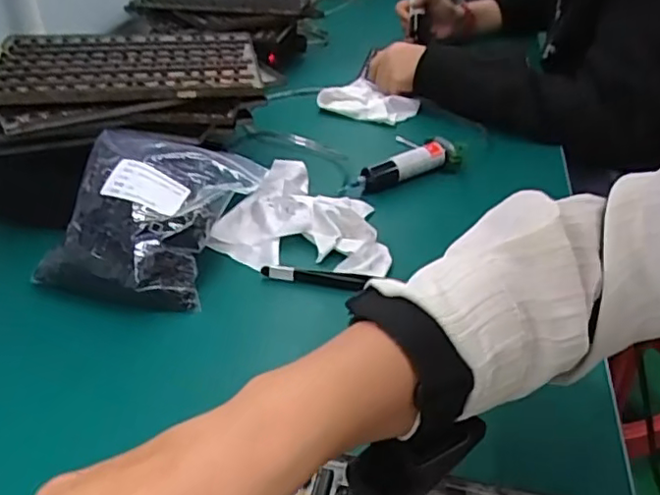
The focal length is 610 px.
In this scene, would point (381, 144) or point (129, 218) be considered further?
point (381, 144)

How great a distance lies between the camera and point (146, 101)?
53.4 centimetres

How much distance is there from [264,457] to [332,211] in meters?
0.32

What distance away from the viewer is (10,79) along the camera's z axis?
56.1 centimetres

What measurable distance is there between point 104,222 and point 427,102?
1.480ft

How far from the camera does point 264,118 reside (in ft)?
2.43

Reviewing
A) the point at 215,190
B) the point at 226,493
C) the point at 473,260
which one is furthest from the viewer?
the point at 215,190

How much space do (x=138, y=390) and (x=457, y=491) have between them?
0.822 feet

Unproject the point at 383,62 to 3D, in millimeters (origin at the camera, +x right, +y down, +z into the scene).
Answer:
(71, -245, 811)

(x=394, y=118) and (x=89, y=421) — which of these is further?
(x=394, y=118)

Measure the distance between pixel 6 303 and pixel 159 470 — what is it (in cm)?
32.2

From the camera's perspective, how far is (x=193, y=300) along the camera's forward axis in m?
0.46

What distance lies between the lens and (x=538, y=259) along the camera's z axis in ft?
0.89

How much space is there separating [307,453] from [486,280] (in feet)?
0.35

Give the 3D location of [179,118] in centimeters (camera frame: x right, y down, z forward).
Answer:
(-13.1, -11.3, 54.1)

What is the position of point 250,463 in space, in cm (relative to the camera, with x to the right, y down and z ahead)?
(-2.8, 7.7, 22.1)

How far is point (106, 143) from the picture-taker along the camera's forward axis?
523 mm

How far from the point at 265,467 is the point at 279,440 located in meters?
0.01

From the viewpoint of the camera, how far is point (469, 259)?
11.14 inches

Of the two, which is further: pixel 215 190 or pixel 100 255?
pixel 215 190

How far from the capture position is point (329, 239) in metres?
0.52

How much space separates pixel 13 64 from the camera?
59.2 centimetres

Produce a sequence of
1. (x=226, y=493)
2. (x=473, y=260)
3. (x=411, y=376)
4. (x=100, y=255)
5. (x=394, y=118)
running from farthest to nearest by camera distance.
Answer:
1. (x=394, y=118)
2. (x=100, y=255)
3. (x=473, y=260)
4. (x=411, y=376)
5. (x=226, y=493)
